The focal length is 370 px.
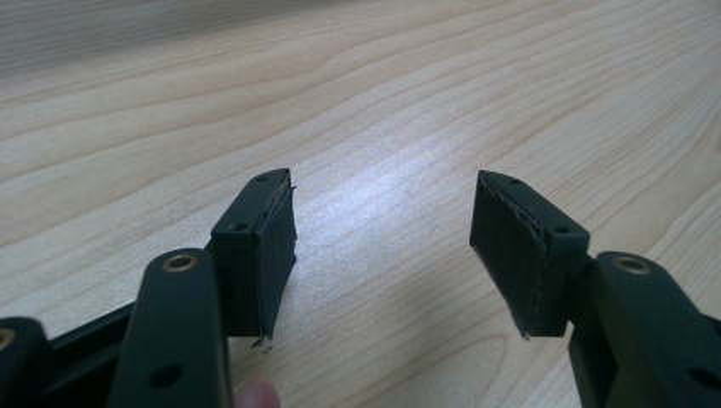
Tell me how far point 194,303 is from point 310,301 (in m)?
0.05

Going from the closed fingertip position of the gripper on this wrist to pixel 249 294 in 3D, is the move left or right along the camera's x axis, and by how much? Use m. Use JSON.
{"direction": "left", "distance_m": 0.032}

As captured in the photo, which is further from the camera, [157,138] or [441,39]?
[441,39]

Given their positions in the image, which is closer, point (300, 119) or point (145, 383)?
point (145, 383)

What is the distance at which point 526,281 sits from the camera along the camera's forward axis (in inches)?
3.17

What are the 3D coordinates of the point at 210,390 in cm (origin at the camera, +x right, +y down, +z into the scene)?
(-1.9, 2.3, 4.5)

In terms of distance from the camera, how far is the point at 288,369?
0.10 meters

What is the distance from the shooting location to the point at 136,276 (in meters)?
0.10

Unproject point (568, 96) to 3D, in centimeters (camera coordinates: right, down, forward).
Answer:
(10.5, -5.5, 18.6)

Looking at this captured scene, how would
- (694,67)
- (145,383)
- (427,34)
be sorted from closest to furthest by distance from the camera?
(145,383) < (427,34) < (694,67)

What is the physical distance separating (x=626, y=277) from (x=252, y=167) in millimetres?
106

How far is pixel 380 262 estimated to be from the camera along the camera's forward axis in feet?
0.40

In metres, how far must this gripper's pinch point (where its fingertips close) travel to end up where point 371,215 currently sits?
0.02

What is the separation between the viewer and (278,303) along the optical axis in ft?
0.28

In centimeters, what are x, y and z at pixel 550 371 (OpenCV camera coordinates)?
(6.1, 5.4, 11.9)

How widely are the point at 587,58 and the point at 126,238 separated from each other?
236 mm

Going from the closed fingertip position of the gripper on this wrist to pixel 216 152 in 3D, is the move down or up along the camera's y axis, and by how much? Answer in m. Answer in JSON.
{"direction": "up", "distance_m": 0.019}

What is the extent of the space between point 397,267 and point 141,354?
3.28 inches

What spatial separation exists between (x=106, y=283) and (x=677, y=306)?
12.7cm

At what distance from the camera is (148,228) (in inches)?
4.26

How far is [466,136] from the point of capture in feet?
0.51

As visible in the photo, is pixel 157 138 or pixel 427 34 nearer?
pixel 157 138

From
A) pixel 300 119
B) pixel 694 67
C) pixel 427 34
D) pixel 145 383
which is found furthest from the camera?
pixel 694 67

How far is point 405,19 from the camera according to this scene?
180 mm

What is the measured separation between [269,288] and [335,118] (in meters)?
0.08

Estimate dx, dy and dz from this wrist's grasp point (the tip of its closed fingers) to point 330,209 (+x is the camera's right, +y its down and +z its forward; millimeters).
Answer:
(-20, 0, 14)

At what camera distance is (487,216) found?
9.8cm
